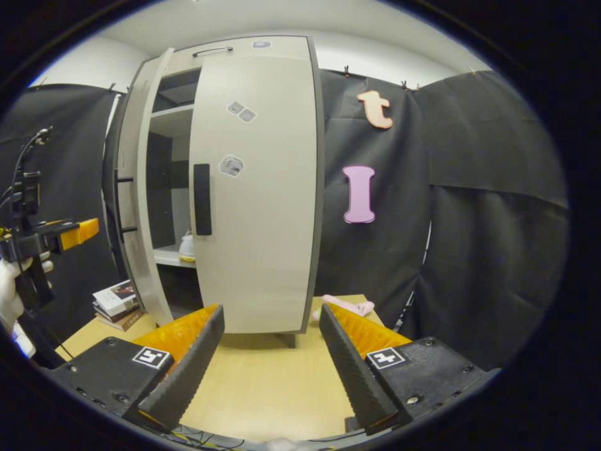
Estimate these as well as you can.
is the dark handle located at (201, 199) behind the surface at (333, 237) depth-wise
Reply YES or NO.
NO.

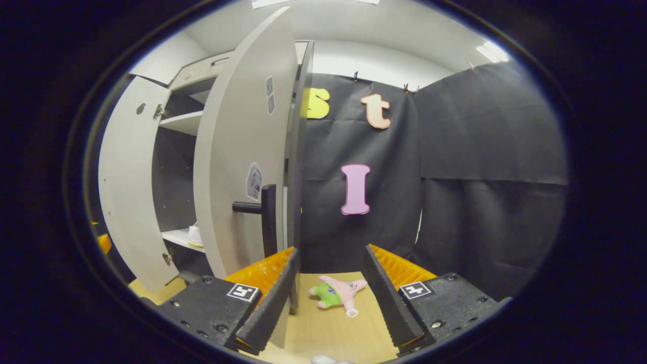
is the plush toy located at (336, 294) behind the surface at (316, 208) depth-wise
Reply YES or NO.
NO.

